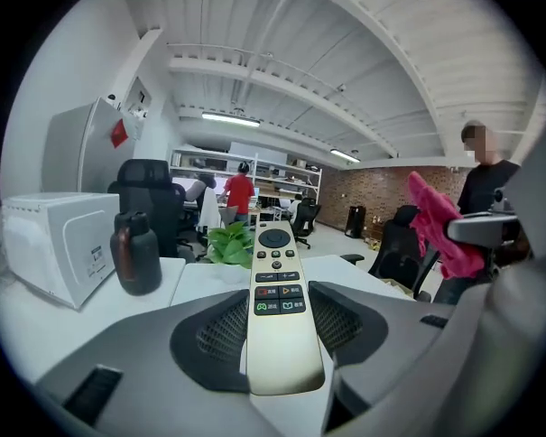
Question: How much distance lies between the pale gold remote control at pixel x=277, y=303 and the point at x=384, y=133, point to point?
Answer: 3.90 metres

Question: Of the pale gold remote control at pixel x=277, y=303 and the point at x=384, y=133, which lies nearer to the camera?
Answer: the pale gold remote control at pixel x=277, y=303

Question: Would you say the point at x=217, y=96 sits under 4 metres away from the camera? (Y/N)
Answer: Y

